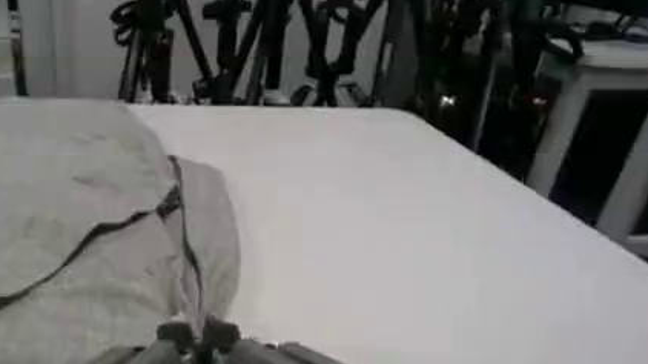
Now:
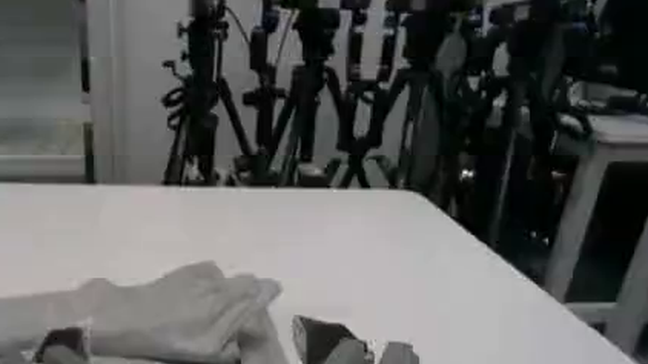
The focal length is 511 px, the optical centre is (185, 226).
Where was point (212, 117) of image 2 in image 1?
[167, 31]
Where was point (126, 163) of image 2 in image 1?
[72, 91]
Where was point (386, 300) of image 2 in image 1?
[390, 240]
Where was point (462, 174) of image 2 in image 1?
[443, 101]
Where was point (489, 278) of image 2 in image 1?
[513, 211]
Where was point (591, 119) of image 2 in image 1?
[582, 40]
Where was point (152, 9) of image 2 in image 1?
out of view
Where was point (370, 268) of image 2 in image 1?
[365, 199]
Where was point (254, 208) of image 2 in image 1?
[215, 128]
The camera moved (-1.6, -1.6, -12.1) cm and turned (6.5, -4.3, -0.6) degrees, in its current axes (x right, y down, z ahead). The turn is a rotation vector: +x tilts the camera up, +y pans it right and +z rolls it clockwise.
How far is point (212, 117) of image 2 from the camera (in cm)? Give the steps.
In image 1: (167, 31)
Lens distortion: small
Without the rotation = (167, 31) rotated by (-6.5, 4.3, 0.6) degrees = (207, 95)
Parallax in y = 95 - 117 = -22 px
Pixels from centre = 95 - 226 = -131 px
Depth = (focal length · move down - pixels from centre · move ahead) / parallax = (511 · (-1.6) - (-131) · (-12.1)) / (-22) = (-817.6 - 1585.1) / (-22) = -2402.7 / (-22) = 109.2 cm
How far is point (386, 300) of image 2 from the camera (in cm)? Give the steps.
In image 1: (390, 240)
Lens distortion: small
Without the rotation = (390, 240) rotated by (-6.5, 4.3, 0.6) degrees = (438, 302)
Parallax in x = 438 - 386 = 52 px
Pixels from centre = 438 - 185 = 253 px
Depth = (focal length · move right - pixels from centre · move ahead) / parallax = (511 · (-1.6) - 253 · (-12.1)) / 52 = (-817.6 - (-3061.3)) / 52 = 2243.7 / 52 = 43.1 cm
